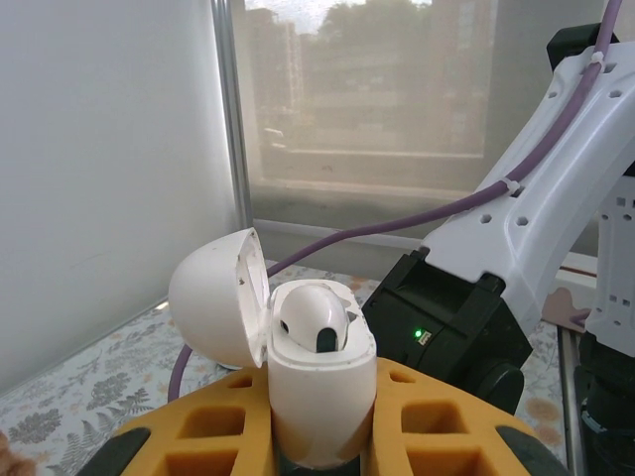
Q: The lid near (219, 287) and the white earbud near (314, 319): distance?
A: 1.8 cm.
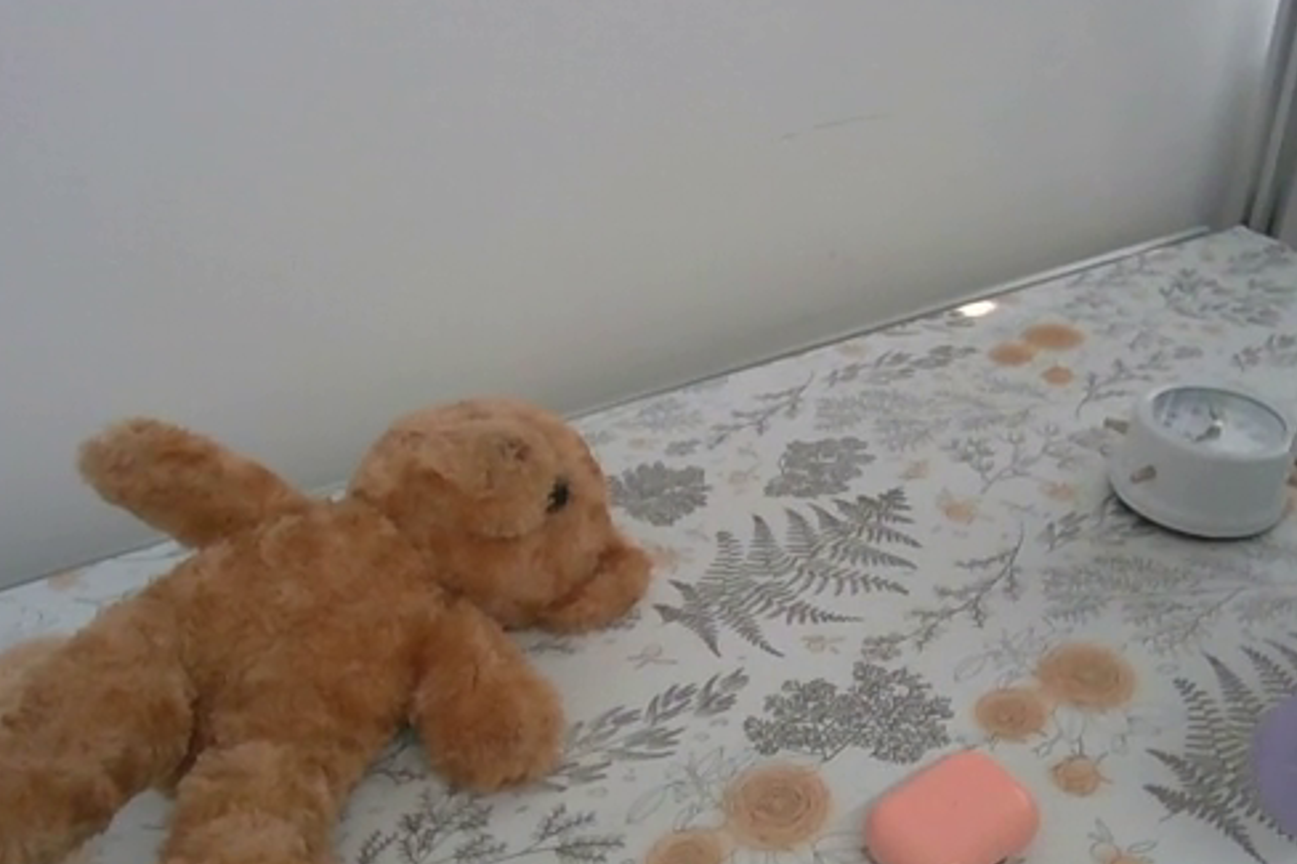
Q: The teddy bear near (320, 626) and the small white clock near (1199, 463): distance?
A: 39.6 cm.
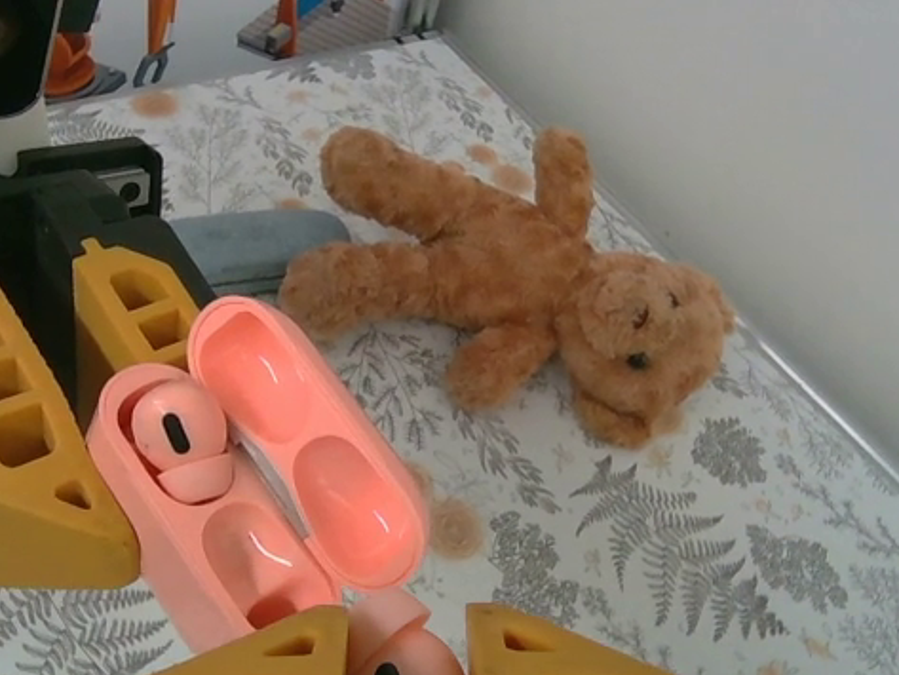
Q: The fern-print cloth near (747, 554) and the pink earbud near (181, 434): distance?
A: 47.9 cm.
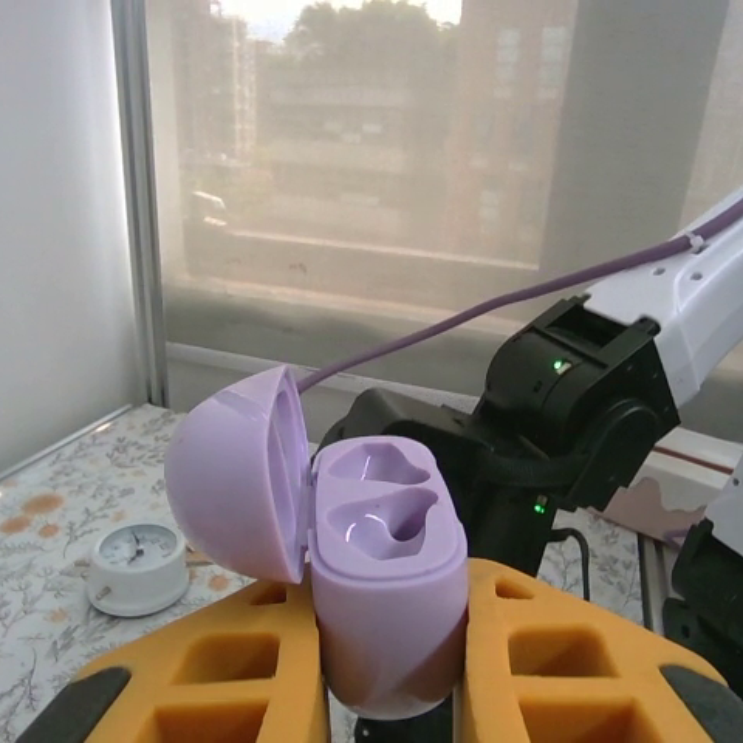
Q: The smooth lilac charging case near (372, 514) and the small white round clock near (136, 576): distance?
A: 50.3 cm.
